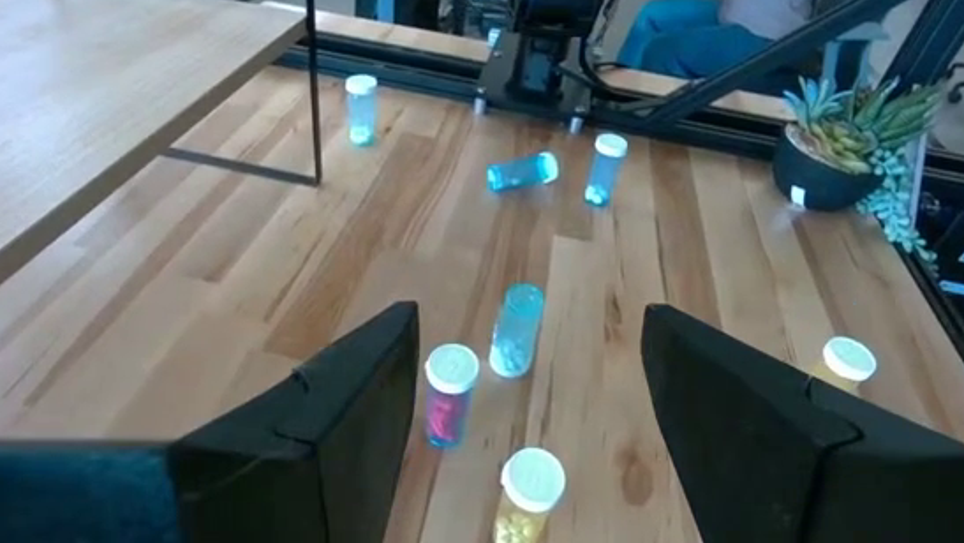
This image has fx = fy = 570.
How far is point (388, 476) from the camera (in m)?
0.083
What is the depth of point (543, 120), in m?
0.626
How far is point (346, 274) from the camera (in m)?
0.410
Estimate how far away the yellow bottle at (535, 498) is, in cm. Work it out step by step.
True size ≈ 2.4 cm
Endpoints: (502, 494), (558, 502)
Apparent size = √((558 − 502)² + (502 − 494)²) = 57 px
Depth = focal length × true size / apparent size = 570 × 2.4 / 57 = 24.0 cm
